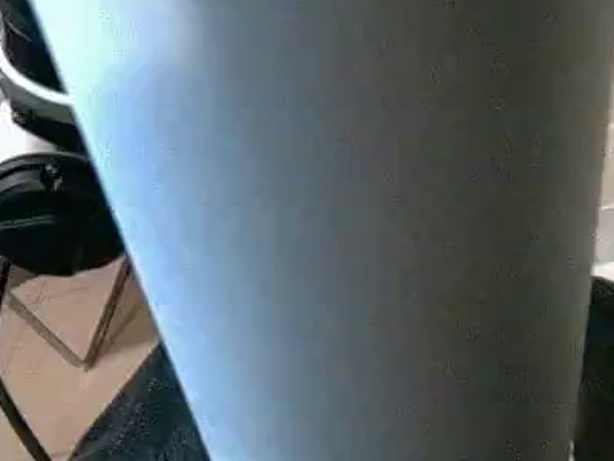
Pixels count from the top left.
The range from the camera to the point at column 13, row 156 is 9.9 inches.
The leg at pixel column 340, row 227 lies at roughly 1.7 inches from the camera.
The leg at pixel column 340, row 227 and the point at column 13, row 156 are 9.4 inches apart.
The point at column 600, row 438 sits 2.9 inches from the camera.
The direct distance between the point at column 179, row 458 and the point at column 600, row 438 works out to 2.0 inches.
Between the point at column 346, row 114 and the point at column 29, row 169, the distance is 9.5 inches.
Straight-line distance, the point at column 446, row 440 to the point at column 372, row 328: 0.6 inches.
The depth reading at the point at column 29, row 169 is 9.9 inches.
